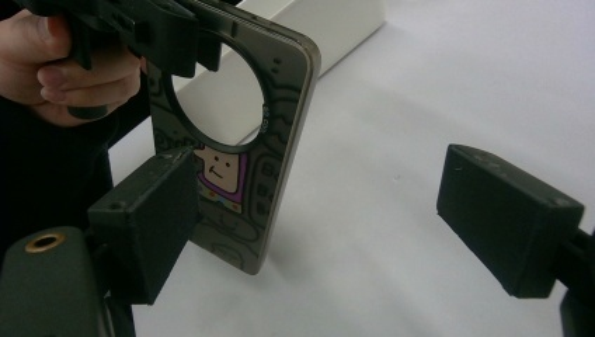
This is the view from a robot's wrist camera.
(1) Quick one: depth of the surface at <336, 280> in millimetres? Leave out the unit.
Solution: 205
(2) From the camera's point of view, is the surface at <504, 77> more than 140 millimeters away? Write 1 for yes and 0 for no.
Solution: 1
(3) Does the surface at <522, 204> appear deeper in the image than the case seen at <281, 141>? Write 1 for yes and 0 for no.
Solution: 0
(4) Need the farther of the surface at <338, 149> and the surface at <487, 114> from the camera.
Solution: surface at <338, 149>
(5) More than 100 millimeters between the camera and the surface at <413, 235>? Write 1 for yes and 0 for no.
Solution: 1
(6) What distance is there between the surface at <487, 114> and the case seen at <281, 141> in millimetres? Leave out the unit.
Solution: 185
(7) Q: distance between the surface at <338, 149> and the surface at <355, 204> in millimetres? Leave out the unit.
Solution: 63
